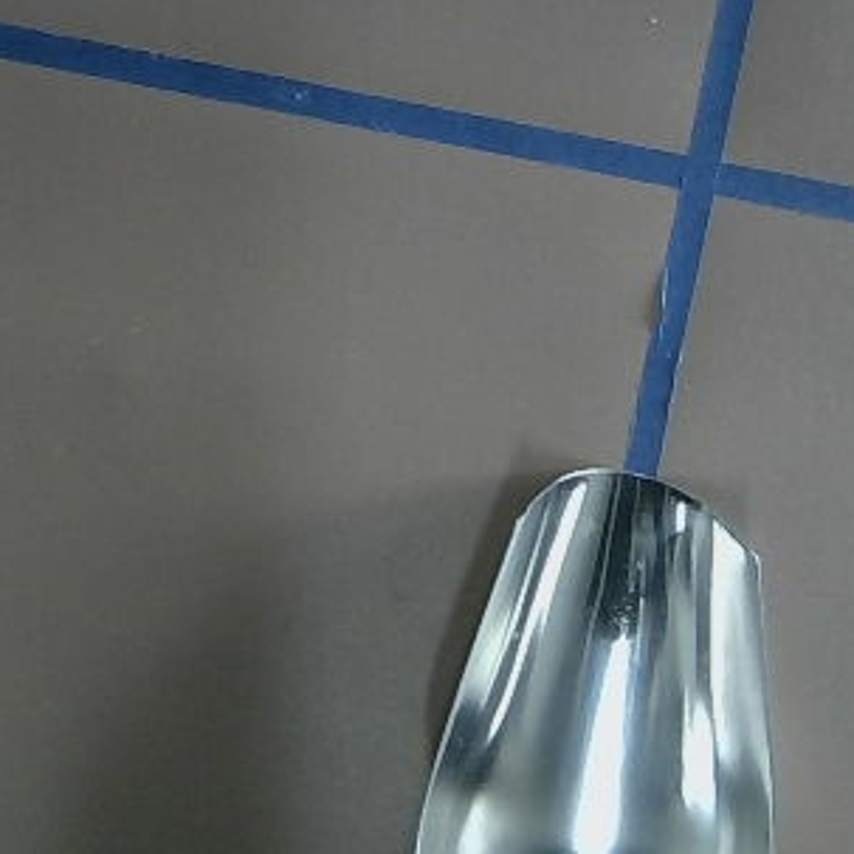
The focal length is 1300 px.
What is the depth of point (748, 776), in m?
0.360
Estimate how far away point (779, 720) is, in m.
0.384
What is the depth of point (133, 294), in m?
0.374
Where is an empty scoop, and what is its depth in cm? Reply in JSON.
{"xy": [610, 722], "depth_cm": 35.8}
